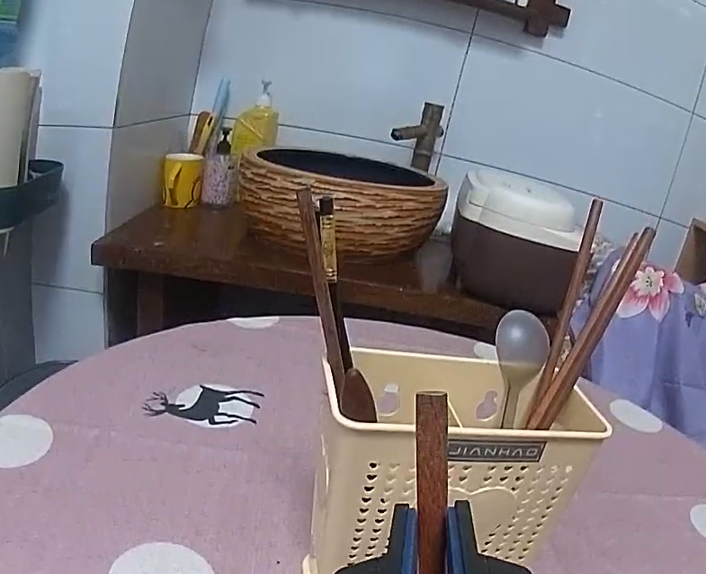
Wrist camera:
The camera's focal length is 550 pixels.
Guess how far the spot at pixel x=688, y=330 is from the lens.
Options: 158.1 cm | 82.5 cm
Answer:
82.5 cm
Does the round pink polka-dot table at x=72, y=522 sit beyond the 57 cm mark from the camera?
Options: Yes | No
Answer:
No
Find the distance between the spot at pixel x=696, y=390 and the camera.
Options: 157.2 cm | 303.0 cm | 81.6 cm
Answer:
81.6 cm
